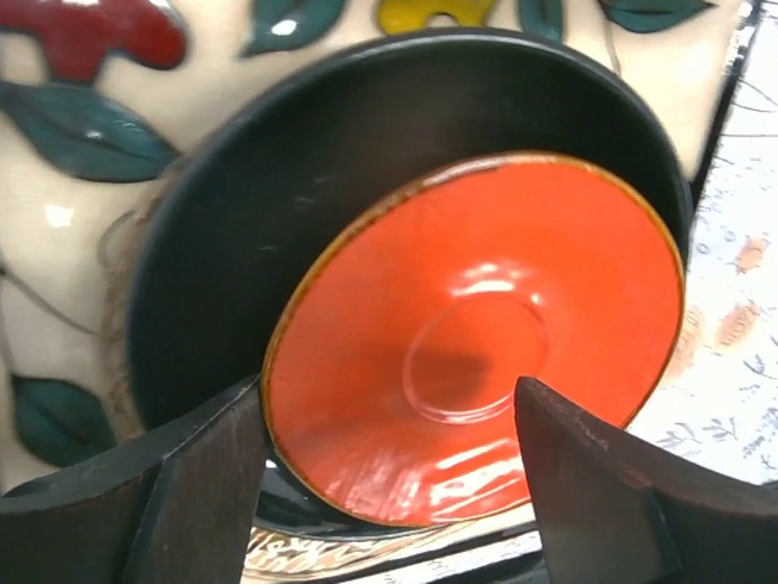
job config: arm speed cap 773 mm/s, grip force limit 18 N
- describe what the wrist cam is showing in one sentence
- Two dark gripper fingers reach toward an orange-red saucer resting on a larger dark green plate, with a cream surface decorated with leaves and colored shapes around it.
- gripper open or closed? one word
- open
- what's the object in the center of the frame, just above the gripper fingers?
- an orange-red saucer or plate
- Based on this wrist cam shot, is the small red plate located at column 473, row 332 left of where the TCP is now?
- No
- How far away from the fingertips is the dark plate located at column 311, row 165? Give it in centimetres.
- 6 centimetres
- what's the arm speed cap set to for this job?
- 773 mm/s
